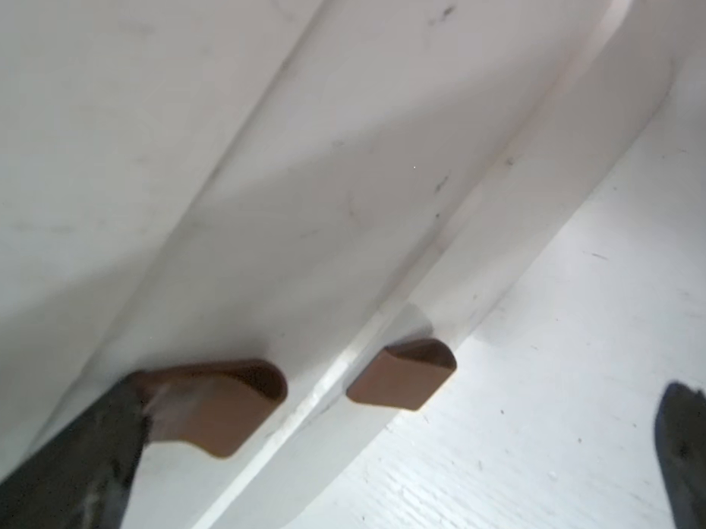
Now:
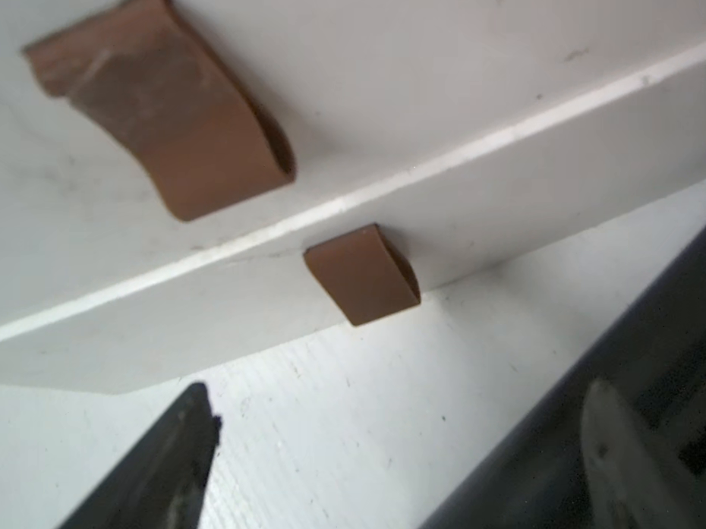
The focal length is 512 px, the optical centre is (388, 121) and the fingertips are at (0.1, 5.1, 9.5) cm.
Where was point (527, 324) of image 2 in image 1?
[556, 322]
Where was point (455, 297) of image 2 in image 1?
[493, 328]
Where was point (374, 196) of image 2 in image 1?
[371, 335]
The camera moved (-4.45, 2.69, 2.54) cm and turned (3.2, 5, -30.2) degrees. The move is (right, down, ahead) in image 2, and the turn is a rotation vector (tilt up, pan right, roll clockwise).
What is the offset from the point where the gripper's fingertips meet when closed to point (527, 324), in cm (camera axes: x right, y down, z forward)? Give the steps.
Match in image 1: (556, 322)
Lens distortion: small
Without the rotation = (556, 322) rotated by (-3.2, -5, 30.2) degrees = (382, 398)
Disparity in x = 382 - 527 = -145 px
Pixels from centre = 382 - 388 = -6 px
Depth = (focal length * move right - pixels from centre * move ahead) / disparity = (512 * (-4.45) - (-6) * 2.54) / (-145) = (-2278.4 - (-15.24)) / (-145) = -2263.16 / (-145) = 15.6 cm
Right of the camera ≈ 4.2 cm
Down from the camera ≈ 5.8 cm
Offset = (right, down, depth) - fingertips = (4.2, 5.8, 15.6) - (0.1, 5.1, 9.5) = (4.1, 0.7, 6.1) cm
If I closed now, would that point be between the fingertips? no
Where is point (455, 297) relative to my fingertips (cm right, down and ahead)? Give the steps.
Match in image 1: (493, 328)
Lens distortion: small
Without the rotation = (493, 328) rotated by (-3.2, -5, 30.2) degrees = (324, 374)
Disparity in x = 324 - 455 = -131 px
Pixels from centre = 324 - 388 = -64 px
Depth = (focal length * move right - pixels from centre * move ahead) / disparity = (512 * (-4.45) - (-64) * 2.54) / (-131) = (-2278.4 - (-162.56)) / (-131) = -2115.84 / (-131) = 16.2 cm
Right of the camera ≈ 2.1 cm
Down from the camera ≈ 5.2 cm
Offset = (right, down, depth) - fingertips = (2.1, 5.2, 16.2) - (0.1, 5.1, 9.5) = (2.0, 0.1, 6.7) cm
If I closed now, would that point be between the fingertips? no
